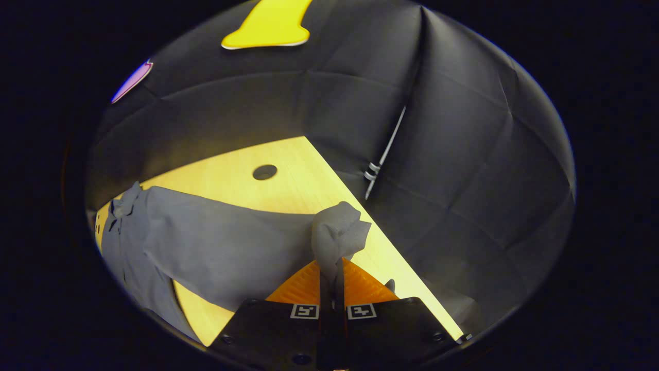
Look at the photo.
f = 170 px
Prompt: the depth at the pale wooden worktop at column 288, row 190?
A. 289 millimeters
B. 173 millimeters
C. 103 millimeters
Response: A

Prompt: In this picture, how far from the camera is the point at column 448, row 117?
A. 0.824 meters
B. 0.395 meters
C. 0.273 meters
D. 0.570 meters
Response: C

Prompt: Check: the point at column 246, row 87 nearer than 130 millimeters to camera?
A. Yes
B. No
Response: B

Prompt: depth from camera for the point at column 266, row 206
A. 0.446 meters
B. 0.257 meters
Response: B

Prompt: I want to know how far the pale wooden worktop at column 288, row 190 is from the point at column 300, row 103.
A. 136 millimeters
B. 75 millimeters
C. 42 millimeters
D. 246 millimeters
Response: D

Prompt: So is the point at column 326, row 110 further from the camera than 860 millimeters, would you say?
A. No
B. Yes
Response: A

